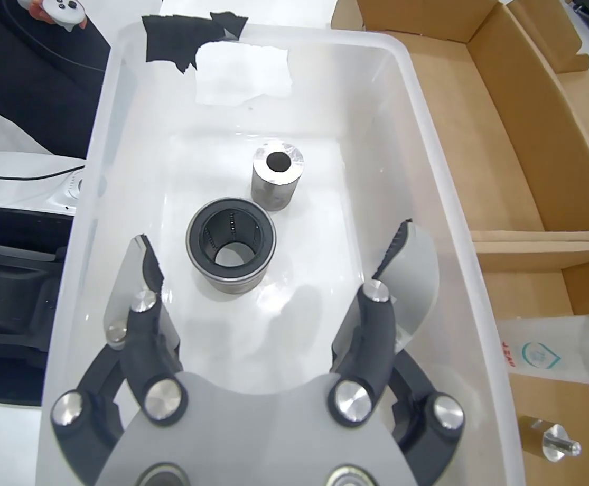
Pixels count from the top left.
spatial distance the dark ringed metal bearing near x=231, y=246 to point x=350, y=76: 16 centimeters.
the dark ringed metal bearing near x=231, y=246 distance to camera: 20 centimeters.
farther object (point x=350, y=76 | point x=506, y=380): Point x=350, y=76.
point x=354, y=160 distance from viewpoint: 24 centimeters.
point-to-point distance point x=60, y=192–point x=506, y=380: 61 centimeters.
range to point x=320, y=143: 25 centimeters.
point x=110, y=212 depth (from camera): 13 centimeters.
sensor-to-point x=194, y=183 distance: 21 centimeters.
